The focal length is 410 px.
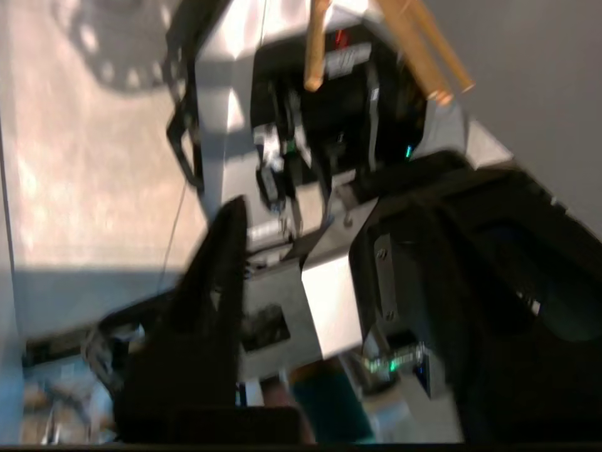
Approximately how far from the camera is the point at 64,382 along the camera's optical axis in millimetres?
1440

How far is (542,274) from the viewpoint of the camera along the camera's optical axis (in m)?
0.347

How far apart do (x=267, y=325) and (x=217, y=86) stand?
356 millimetres

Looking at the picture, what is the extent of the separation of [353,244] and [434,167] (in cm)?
16.4

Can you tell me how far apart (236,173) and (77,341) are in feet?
3.444

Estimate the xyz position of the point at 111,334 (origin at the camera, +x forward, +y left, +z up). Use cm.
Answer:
(39.9, 18.9, -10.8)

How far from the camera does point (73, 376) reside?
141.4cm

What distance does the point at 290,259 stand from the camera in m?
0.400

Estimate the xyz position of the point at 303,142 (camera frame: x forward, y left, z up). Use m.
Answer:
(0.686, -0.004, 0.139)

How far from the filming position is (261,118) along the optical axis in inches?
24.98

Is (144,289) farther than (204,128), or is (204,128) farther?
(144,289)

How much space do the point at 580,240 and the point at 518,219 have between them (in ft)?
0.169

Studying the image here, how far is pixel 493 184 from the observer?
16.42 inches

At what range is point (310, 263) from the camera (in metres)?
0.394

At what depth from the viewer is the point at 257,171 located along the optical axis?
70.1 centimetres

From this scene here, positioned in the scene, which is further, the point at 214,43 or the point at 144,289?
the point at 144,289

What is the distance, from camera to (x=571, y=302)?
32.1cm

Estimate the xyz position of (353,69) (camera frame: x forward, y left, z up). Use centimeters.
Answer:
(61.9, -7.9, 23.6)

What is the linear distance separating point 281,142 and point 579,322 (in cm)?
49.0

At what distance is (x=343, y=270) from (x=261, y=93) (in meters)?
0.332
